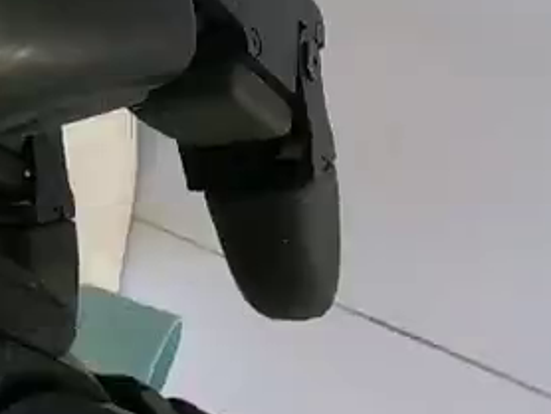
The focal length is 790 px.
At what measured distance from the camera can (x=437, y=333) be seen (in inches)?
24.63

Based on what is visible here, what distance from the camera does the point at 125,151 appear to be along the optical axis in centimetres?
63.4

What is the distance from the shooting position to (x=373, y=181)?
1.940ft

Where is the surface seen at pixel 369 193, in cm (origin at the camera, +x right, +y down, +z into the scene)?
(6.9, -1.0, 59.6)

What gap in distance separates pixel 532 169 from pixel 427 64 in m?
0.101

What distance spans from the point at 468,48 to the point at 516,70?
33mm

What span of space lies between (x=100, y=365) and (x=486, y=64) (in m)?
0.328

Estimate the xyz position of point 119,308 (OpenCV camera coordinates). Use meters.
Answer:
(-0.111, 0.072, 0.549)

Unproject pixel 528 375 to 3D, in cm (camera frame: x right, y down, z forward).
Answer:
(19.3, 13.1, 61.0)

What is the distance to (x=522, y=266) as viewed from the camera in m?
0.577

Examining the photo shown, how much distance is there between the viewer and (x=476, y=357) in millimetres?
621

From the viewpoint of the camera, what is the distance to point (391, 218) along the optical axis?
0.598m

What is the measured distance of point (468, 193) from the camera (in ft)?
1.867

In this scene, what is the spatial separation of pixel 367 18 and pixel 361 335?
25.7 cm

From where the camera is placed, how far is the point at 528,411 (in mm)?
622

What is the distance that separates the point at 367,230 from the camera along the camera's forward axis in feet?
2.001

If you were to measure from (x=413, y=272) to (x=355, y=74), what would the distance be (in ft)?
0.521

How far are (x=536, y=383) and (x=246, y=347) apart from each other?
244 millimetres
